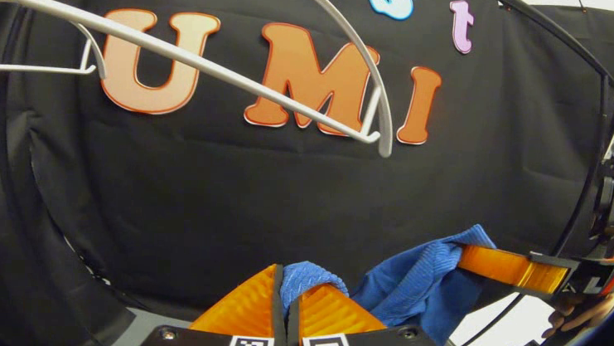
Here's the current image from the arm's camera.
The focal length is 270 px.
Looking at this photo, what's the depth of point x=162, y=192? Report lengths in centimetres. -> 70.2
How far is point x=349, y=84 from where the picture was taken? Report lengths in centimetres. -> 70.9
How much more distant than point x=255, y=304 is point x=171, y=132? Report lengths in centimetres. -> 53.1
